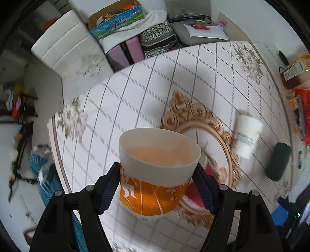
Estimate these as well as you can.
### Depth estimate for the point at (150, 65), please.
12.1 inches

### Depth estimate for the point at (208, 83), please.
11.4 inches

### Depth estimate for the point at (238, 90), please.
11.0 inches

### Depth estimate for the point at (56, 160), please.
12.4 inches

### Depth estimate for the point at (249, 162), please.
10.2 inches

